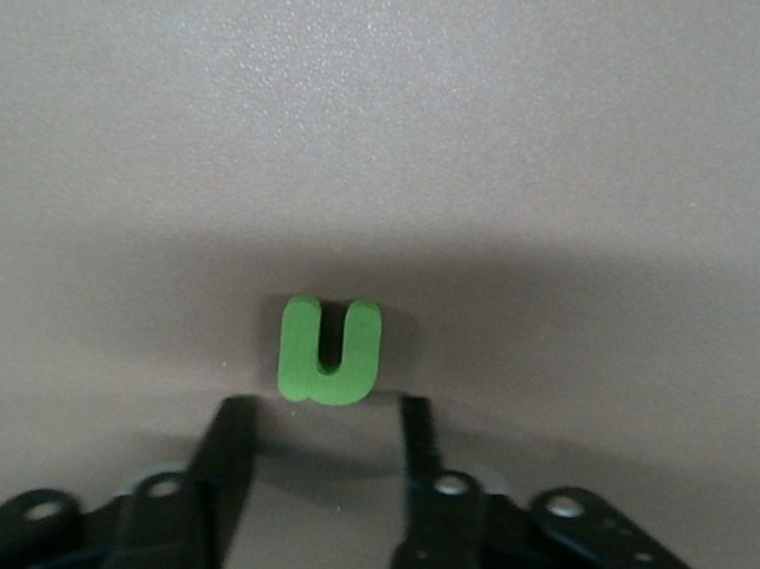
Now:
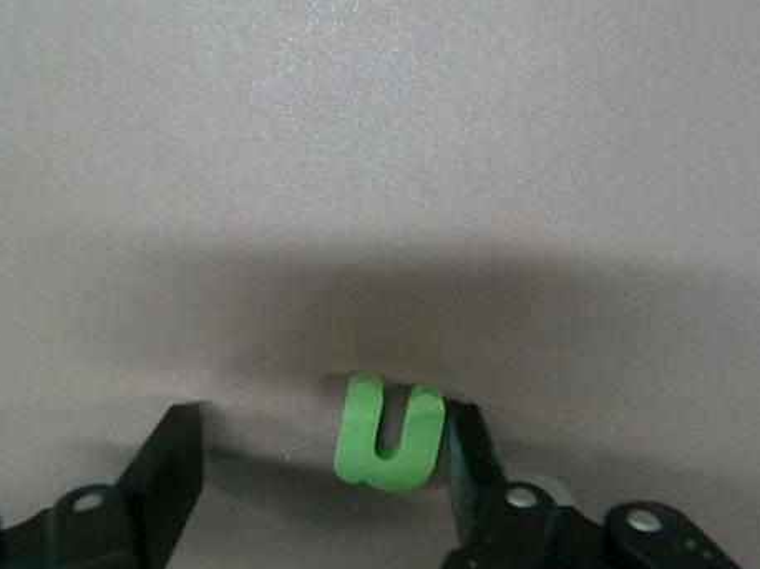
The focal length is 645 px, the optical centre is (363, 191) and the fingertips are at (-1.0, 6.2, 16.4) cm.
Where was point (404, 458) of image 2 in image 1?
[344, 372]
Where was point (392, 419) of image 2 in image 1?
[331, 335]
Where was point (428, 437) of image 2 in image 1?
[367, 348]
